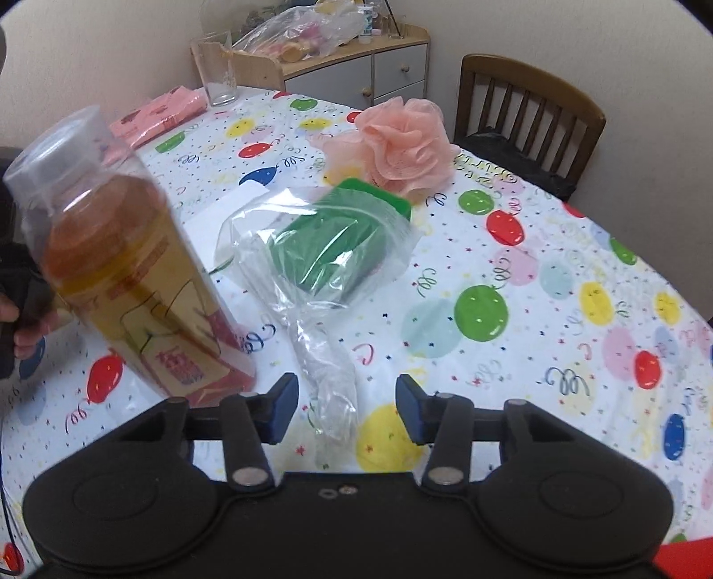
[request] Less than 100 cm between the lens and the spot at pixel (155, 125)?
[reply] yes
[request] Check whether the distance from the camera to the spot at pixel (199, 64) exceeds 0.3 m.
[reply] yes
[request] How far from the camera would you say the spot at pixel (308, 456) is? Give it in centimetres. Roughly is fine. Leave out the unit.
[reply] 19
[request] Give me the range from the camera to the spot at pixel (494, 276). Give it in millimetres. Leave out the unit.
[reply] 257
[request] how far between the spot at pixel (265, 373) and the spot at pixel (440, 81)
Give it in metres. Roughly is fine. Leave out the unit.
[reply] 1.05
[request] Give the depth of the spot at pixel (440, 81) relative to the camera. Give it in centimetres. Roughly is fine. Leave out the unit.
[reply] 86
